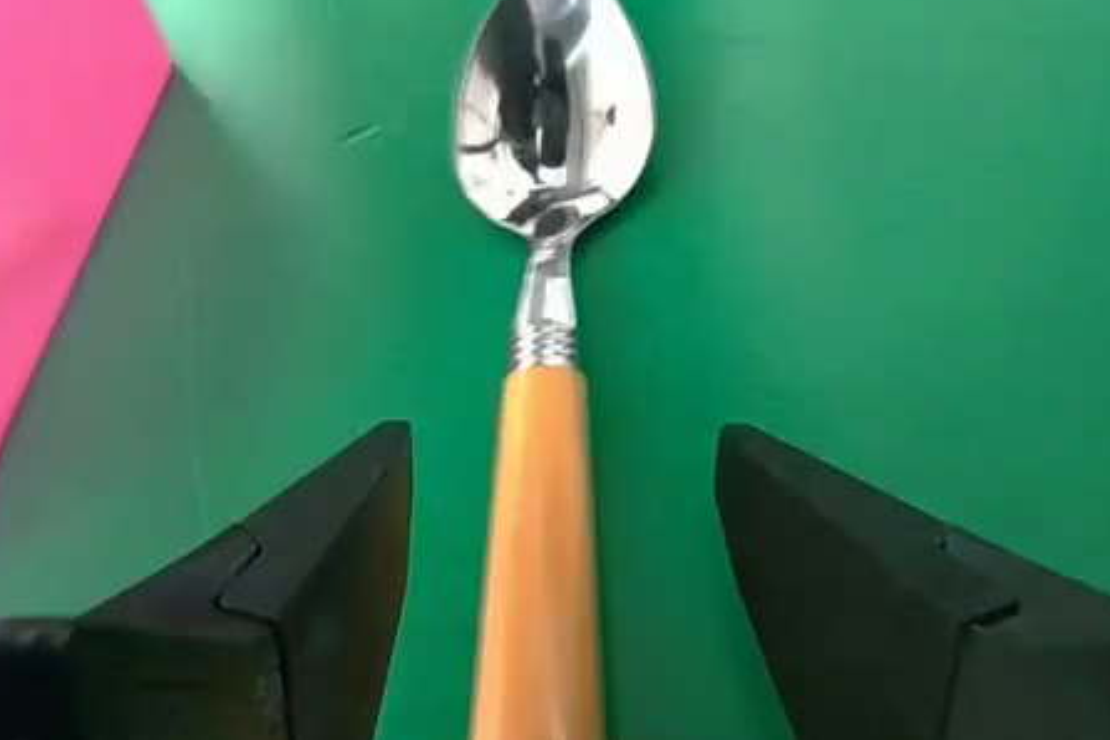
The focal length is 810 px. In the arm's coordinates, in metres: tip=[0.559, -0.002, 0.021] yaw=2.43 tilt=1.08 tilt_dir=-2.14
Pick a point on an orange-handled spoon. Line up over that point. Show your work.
Orange-handled spoon: at (545, 358)
Spot straight below the gripper: (575, 474)
Error right in the image: about -0.003 m
Error up in the image: about 0.021 m
Image right, in the arm's axes = (cos(yaw), sin(yaw)) = (cos(2.43), sin(2.43)) = (-0.757, 0.653)
Image up, in the arm's axes = (-sin(yaw), cos(yaw)) = (-0.653, -0.757)
Move = error right * image right + error up * image up = -0.003 * (-0.757, 0.653) + 0.021 * (-0.653, -0.757) = (-0.011, -0.018) m
New position = tip + move = (0.559, -0.002) + (-0.011, -0.018) = (0.548, -0.020) m
Length of the move = sqrt((-0.011)^2 + (-0.018)^2) = 0.021 m
Lined up before the move (within 0.02 m)? 0.021 >= 0.02, so no
